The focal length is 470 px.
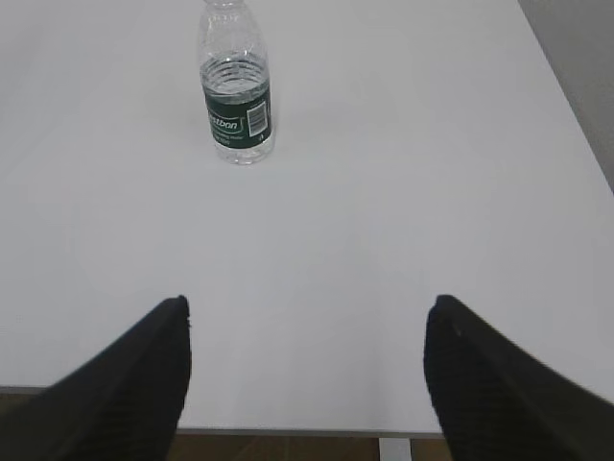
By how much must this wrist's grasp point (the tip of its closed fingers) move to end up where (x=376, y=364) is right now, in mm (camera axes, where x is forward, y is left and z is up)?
(218, -50, -83)

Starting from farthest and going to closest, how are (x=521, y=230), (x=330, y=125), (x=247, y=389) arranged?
(x=330, y=125), (x=521, y=230), (x=247, y=389)

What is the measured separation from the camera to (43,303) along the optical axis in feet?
1.19

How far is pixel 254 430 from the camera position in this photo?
1.026 feet

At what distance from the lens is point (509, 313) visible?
0.36 meters

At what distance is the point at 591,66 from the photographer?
602 millimetres

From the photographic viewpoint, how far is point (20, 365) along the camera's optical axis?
1.095 feet

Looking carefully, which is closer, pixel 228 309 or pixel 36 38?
pixel 228 309

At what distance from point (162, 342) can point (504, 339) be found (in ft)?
0.23

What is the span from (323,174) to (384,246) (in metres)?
0.10

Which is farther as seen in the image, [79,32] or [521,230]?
[79,32]

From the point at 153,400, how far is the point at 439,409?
0.06 metres

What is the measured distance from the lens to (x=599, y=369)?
33.9 cm

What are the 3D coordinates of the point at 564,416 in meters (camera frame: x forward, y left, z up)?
(0.069, -0.037, -0.029)

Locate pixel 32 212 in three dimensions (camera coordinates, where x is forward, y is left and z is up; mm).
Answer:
(418, 244, 1)

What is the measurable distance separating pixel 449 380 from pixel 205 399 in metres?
0.26

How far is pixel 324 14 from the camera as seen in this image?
24.84 inches

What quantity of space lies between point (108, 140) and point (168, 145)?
2.36 inches

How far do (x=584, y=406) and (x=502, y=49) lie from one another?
0.60 m

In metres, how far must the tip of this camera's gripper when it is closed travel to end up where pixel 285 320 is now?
0.25

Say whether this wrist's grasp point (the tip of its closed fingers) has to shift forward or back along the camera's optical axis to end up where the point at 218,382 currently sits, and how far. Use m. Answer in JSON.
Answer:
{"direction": "forward", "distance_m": 0.209}

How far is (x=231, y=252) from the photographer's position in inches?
15.70

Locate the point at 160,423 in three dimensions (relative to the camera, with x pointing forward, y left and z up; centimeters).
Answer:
(9.8, 3.1, -4.3)

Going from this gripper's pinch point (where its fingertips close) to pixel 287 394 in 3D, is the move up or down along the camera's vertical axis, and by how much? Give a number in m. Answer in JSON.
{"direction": "down", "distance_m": 0.099}

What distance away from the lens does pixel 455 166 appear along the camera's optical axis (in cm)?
46.2

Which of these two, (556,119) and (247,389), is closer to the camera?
(247,389)

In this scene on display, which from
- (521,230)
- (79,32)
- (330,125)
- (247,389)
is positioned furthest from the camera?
(79,32)
